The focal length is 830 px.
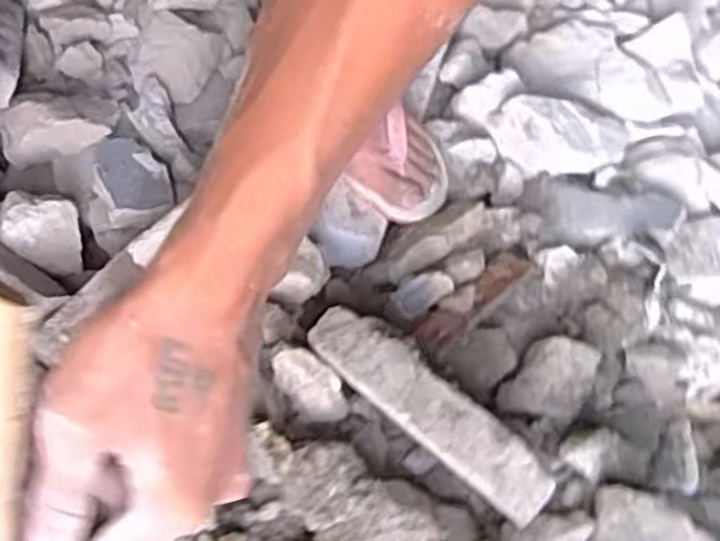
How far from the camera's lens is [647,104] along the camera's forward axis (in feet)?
3.225

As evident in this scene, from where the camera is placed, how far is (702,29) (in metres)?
1.047

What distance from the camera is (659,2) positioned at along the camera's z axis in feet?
3.429

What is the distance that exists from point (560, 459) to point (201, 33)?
0.614m

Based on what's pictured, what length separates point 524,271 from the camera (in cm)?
83.7

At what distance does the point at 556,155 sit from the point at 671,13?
0.246m

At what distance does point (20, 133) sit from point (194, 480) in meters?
0.669

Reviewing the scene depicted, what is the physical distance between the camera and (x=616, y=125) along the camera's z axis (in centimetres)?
96.9

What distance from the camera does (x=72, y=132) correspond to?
2.775 ft

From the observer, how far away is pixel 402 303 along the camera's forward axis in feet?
2.583

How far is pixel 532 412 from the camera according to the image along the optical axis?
2.504 ft

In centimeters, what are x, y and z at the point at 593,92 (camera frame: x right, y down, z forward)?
(24.7, -19.1, 98.6)

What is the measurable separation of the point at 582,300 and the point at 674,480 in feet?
0.609

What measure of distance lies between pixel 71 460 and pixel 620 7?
939mm

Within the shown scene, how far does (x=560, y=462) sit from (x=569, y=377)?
3.39 inches

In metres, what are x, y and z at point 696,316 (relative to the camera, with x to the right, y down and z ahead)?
(0.319, 0.049, 0.867)

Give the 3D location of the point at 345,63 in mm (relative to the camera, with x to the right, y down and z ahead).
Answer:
(-6, -57, 238)

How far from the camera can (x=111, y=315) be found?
0.278m
